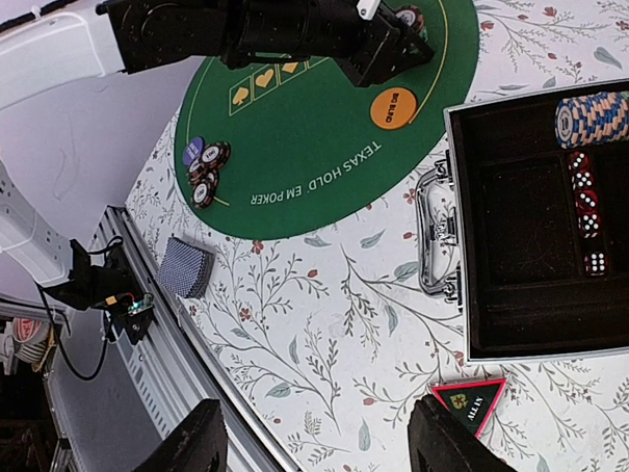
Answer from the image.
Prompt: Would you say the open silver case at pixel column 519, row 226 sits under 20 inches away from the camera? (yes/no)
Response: yes

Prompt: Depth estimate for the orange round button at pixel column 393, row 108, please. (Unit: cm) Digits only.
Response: 33.3

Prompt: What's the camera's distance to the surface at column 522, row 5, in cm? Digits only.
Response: 27.8

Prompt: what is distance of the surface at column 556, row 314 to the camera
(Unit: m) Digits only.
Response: 0.213

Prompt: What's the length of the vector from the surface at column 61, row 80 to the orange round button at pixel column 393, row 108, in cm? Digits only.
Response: 29.5

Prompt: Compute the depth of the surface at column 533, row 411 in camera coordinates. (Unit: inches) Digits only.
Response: 8.2

